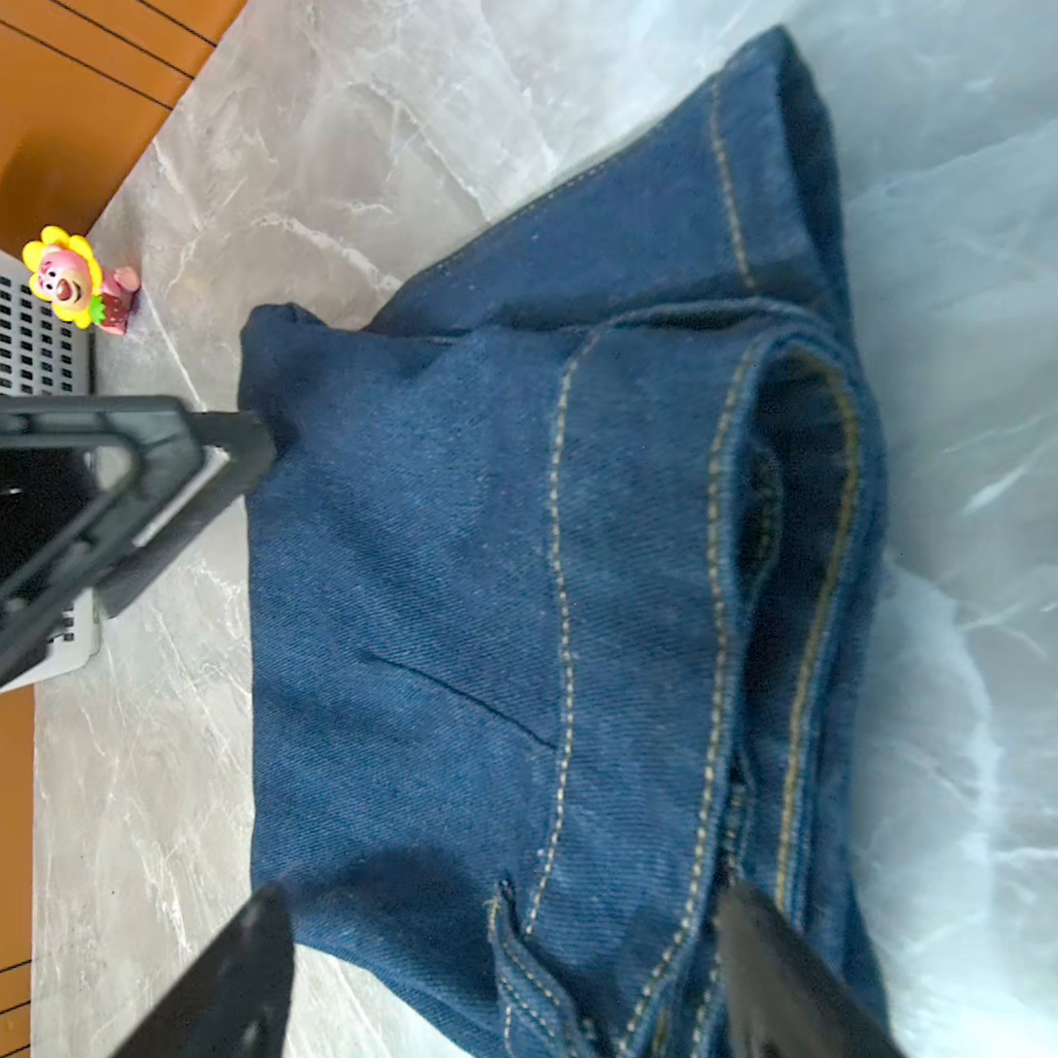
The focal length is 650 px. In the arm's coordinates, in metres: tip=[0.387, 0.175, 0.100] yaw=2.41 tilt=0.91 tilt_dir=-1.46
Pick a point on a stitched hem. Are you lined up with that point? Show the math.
Stitched hem: pixel (554, 584)
Spot straight below the gripper: (662, 833)
Offset right in the picture: about -0.019 m
Offset up in the picture: about 0.046 m
Picture right, in the arm's axes = (cos(yaw), sin(yaw)) = (cos(2.41), sin(2.41)) = (-0.744, 0.668)
Picture up, in the arm's axes = (-sin(yaw), cos(yaw)) = (-0.668, -0.744)
Move = offset right * picture right + offset up * picture up = -0.019 * (-0.744, 0.668) + 0.046 * (-0.668, -0.744) = (-0.017, -0.047) m
Target = tip + move = (0.387, 0.175) + (-0.017, -0.047) = (0.370, 0.128) m
Distance to move = sqrt((-0.017)^2 + (-0.047)^2) = 0.050 m
Lined up (within 0.02 m)? 0.050 >= 0.02, so no
